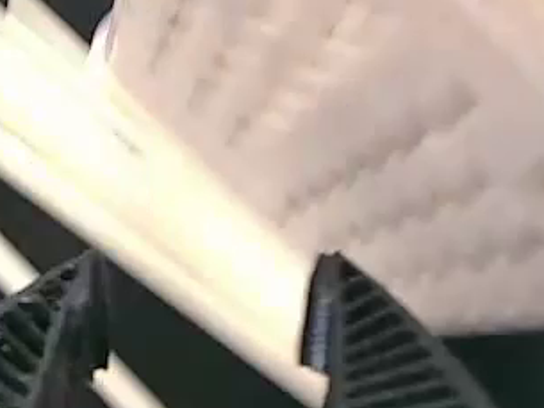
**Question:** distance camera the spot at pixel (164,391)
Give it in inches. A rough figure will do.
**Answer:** 10

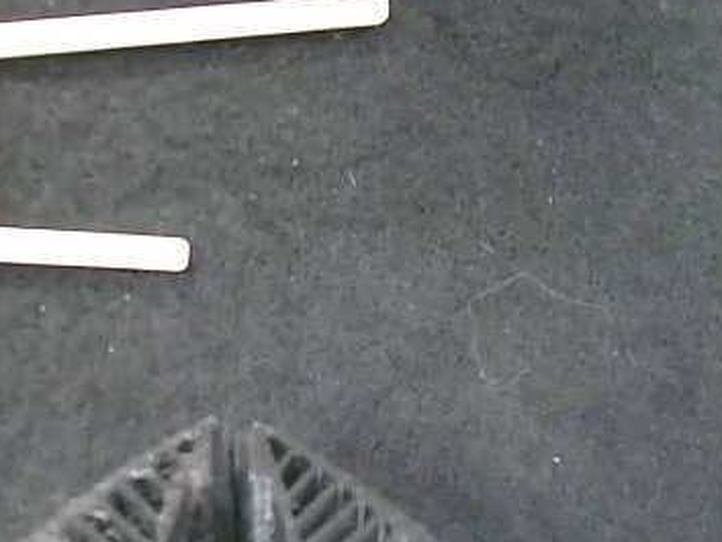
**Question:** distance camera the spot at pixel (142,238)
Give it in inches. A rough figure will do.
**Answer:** 6

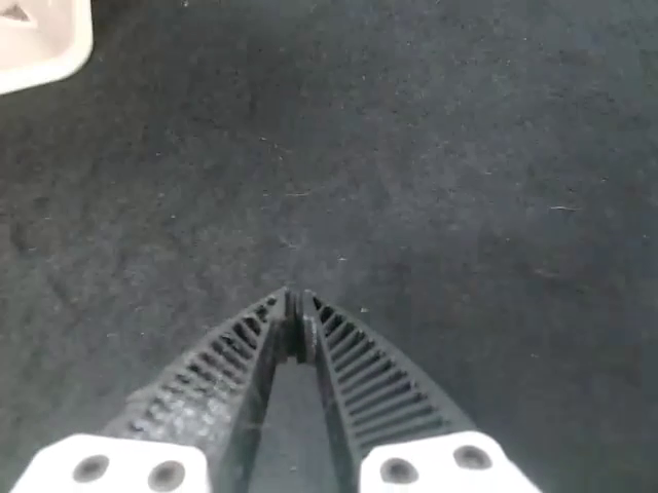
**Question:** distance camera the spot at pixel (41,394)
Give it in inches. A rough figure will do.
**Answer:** 7

